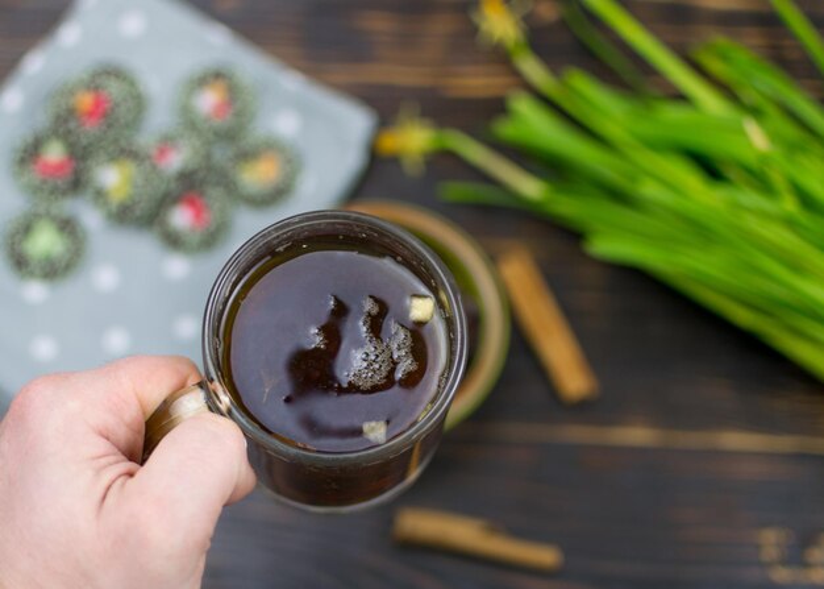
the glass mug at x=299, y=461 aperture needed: 0.080 metres
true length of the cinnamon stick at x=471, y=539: 0.074 metres
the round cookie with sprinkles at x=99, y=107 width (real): 0.043 metres
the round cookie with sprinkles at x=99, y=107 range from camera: 0.671 metres
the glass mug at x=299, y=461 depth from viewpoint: 0.453 metres
